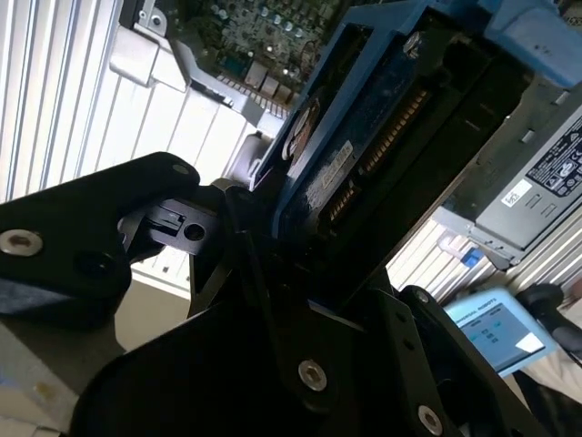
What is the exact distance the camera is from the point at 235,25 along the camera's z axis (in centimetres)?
38.6

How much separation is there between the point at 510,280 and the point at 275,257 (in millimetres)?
629

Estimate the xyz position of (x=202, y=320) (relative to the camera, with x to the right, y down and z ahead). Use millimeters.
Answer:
(-18, 20, 72)

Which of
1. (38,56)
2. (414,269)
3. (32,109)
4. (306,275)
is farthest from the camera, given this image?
(414,269)

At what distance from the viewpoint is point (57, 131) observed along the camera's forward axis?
0.46 meters

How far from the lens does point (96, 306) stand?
0.06 m

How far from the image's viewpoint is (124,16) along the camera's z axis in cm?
25.0

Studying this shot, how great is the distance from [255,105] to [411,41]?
0.21 meters

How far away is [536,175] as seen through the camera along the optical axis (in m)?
0.32

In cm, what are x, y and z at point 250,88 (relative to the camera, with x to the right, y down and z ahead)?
(-4.4, -14.1, 37.9)

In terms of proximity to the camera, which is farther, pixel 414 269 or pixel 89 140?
pixel 414 269

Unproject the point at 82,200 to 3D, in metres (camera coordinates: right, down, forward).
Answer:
(-0.045, -0.004, 0.076)

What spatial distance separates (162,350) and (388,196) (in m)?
0.06

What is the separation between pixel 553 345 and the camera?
62.1 cm

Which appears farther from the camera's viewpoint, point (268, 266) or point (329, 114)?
point (329, 114)

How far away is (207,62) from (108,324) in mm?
306

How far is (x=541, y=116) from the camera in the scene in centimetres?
32.1

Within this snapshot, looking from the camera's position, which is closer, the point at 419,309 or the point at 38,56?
the point at 419,309

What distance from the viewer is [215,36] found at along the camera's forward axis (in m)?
0.39

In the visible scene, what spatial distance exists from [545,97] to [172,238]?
36.9cm

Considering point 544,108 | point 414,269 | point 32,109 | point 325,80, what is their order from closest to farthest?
point 325,80 < point 544,108 < point 32,109 < point 414,269

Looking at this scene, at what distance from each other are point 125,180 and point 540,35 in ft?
0.31

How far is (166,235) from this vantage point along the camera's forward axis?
99mm
